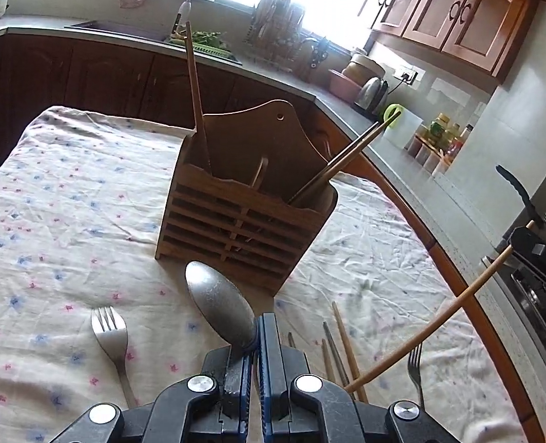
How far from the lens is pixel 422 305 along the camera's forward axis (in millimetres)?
465

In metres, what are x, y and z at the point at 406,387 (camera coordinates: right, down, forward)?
(0.163, 0.193, 0.316)

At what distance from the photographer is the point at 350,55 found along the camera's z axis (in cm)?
175.5

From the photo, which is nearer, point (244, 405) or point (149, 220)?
point (244, 405)

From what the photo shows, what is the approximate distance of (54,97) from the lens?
1.040 m

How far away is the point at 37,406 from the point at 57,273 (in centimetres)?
13.1

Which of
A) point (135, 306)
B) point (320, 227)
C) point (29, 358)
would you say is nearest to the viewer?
point (29, 358)

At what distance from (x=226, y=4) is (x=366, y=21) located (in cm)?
79.2

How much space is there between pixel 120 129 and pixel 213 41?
1.004m

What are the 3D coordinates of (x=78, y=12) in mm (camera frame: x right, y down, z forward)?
(-1027, -1184, 1209)

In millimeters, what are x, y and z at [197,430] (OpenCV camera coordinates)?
(-17, 49, 62)

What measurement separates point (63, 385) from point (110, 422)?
179mm

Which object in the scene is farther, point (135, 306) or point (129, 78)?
point (129, 78)

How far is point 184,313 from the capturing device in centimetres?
27.9

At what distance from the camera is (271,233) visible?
0.301 metres

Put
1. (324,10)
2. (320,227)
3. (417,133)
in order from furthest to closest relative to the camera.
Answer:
1. (324,10)
2. (417,133)
3. (320,227)

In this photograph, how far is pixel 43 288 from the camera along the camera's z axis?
224 millimetres

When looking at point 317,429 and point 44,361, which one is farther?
point 44,361

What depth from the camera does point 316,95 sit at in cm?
136.1

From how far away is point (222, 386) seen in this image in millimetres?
76

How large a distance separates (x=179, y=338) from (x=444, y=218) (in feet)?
2.350

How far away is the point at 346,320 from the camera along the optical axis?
36.8cm

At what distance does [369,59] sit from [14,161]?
5.691ft
